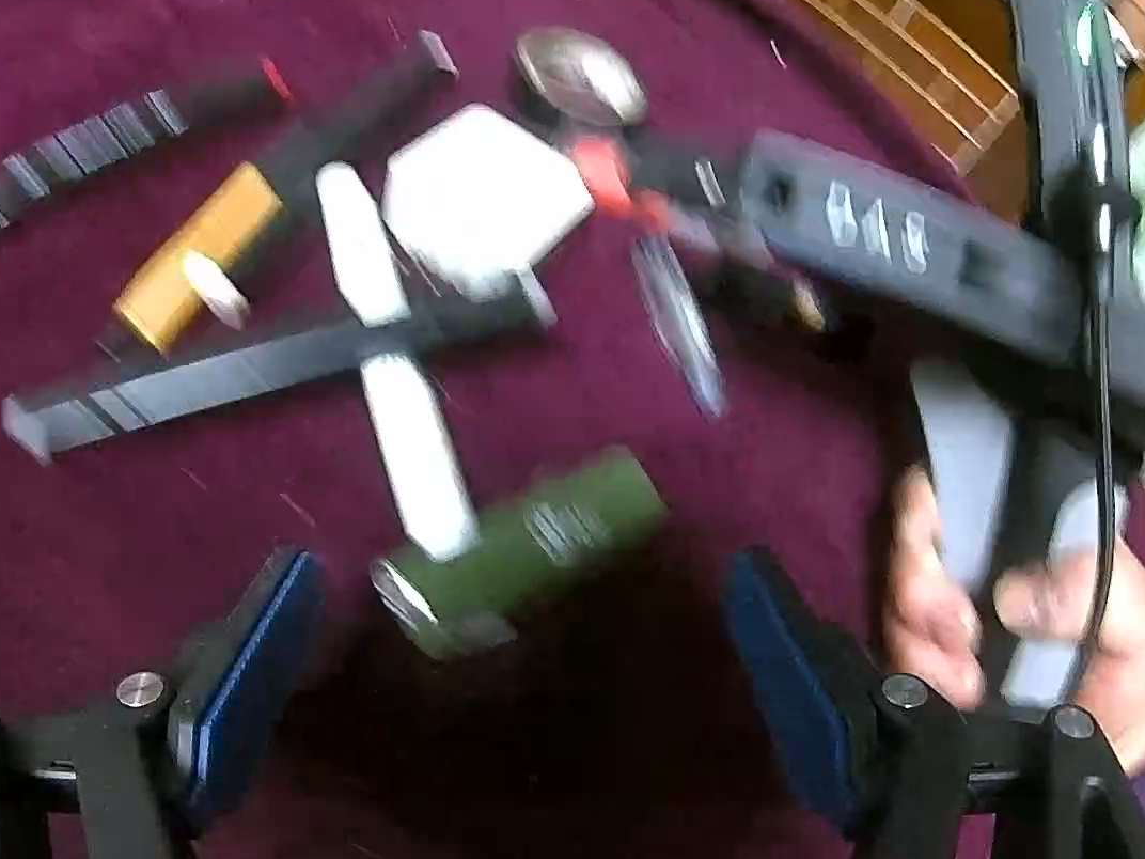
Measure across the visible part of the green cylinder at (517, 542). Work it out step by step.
Physical size ≈ 2.7 cm
Opposite edges: (500, 505), (545, 599)
Apparent size = sqrt((545 - 500)^2 + (599 - 505)^2) = 104 px
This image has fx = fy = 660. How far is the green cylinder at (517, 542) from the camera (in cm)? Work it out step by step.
Distance = focal length * physical size / apparent size = 660 * 2.7 / 104 = 17.1 cm
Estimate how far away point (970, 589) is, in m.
0.137
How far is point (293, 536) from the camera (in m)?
0.161
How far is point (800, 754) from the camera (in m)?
0.074
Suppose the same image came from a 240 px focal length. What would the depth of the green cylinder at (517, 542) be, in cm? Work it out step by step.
Distance = focal length * physical size / apparent size = 240 * 2.7 / 104 = 6.2 cm
